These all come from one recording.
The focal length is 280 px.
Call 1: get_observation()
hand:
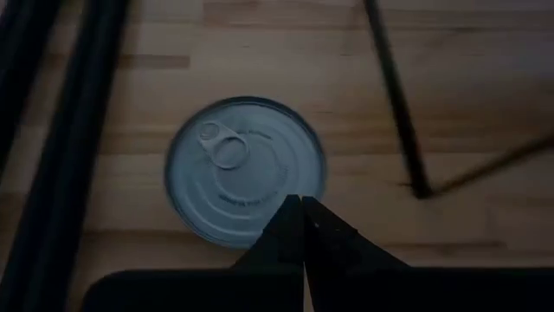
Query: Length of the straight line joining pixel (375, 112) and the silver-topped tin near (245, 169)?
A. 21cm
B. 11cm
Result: B.
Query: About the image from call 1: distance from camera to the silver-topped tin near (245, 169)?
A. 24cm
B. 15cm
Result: B.
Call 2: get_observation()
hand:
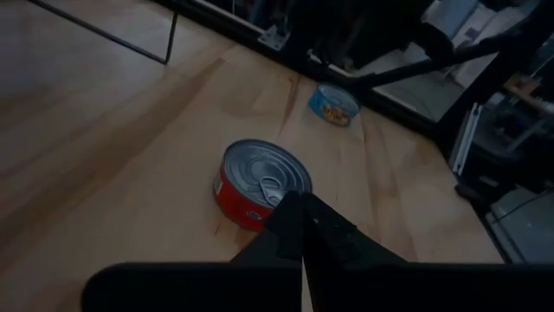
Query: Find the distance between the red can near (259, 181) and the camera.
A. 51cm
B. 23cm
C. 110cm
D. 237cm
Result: B.
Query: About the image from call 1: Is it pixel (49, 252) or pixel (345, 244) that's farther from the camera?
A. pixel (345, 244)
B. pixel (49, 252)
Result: B.
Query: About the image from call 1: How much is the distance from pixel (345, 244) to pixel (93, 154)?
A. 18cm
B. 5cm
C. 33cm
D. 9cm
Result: A.
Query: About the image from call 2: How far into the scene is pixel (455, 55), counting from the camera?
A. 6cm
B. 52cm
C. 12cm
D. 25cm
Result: B.
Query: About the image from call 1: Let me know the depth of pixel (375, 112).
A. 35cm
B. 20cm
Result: B.
